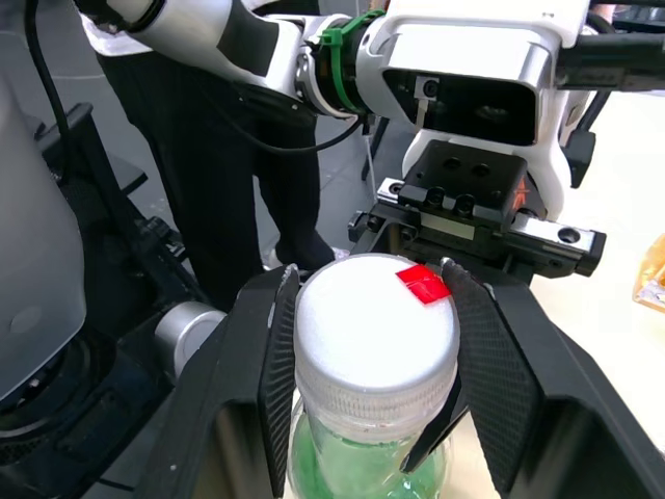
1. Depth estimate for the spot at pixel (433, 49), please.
About 3.9 in
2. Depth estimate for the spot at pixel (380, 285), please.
About 3.8 in
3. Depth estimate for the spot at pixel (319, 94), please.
About 10.9 in
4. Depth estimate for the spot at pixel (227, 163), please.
About 24.7 in
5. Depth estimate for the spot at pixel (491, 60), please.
About 3.5 in
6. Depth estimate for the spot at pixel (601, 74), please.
About 4.2 in
